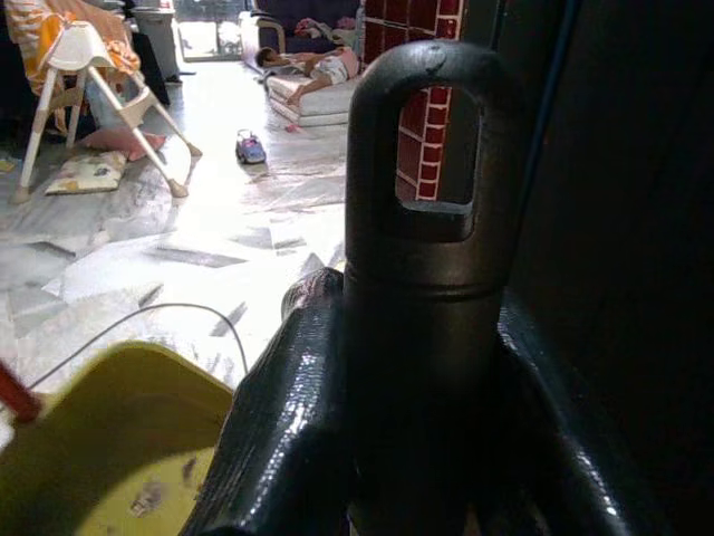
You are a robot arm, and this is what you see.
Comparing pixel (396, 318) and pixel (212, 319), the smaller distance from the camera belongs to pixel (396, 318).
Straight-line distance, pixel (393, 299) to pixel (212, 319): 128.4 cm.
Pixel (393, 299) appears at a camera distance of 6.1 cm.
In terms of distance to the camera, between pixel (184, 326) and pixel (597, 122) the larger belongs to pixel (184, 326).
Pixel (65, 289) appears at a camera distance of 135.8 cm.
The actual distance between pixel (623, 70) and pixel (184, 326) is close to 114.9 cm.
